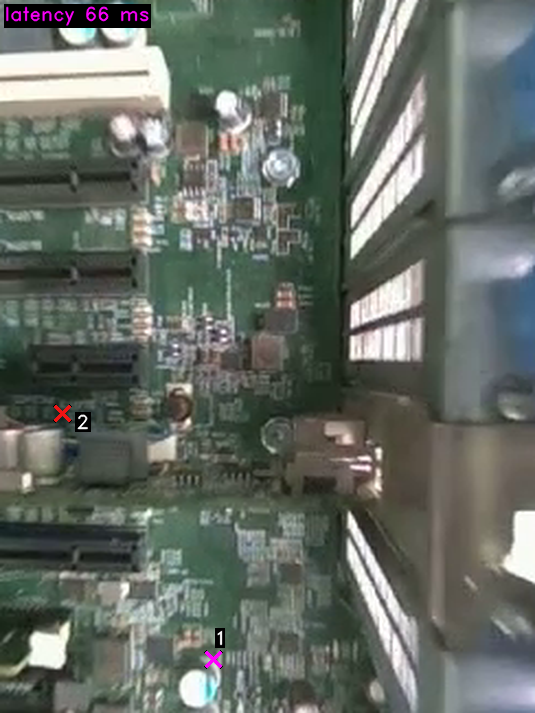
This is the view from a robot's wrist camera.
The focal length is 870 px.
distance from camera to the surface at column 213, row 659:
192 millimetres
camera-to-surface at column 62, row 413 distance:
192 millimetres
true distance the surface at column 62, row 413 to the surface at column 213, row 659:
65 millimetres
